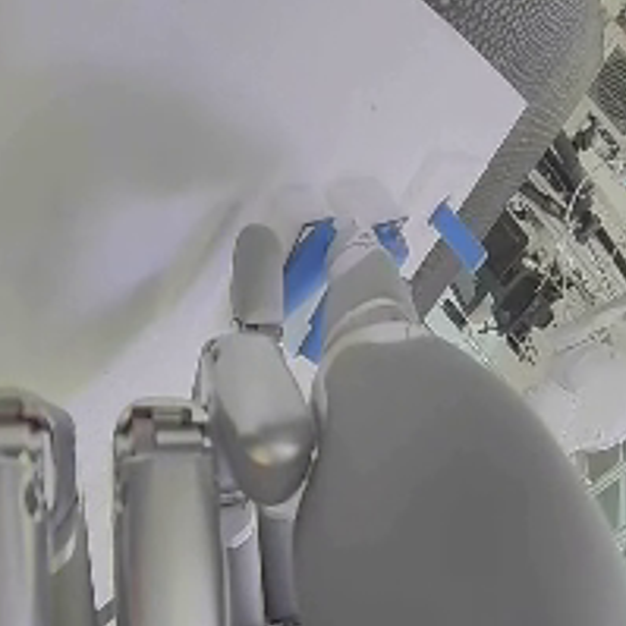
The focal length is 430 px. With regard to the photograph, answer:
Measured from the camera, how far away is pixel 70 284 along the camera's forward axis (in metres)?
0.09

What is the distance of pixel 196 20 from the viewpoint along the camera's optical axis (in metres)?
0.07

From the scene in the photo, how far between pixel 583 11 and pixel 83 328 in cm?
36.2

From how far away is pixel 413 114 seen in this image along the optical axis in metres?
0.17

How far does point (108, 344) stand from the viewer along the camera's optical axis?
0.11m

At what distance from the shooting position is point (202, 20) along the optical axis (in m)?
0.08

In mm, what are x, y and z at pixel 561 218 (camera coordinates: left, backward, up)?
(-478, -736, 157)

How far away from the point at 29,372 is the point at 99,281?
26mm

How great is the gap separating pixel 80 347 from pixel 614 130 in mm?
2798

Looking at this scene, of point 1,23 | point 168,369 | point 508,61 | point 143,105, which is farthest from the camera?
point 508,61

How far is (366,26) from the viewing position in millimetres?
113

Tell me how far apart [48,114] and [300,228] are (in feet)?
0.33

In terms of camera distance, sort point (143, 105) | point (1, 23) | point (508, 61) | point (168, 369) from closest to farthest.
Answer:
1. point (1, 23)
2. point (143, 105)
3. point (168, 369)
4. point (508, 61)

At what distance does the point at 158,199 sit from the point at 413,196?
0.532 feet

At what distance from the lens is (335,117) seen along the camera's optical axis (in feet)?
0.43

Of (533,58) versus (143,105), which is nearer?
(143,105)

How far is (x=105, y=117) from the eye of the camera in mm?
74

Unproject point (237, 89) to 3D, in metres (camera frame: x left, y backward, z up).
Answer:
(0.018, -0.095, 0.042)

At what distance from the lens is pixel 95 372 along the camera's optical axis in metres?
0.12

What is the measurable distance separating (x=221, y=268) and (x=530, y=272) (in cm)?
188.9

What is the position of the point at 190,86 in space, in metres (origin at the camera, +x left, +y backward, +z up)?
(0.026, -0.085, 0.039)

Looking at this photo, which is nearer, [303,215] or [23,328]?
[23,328]
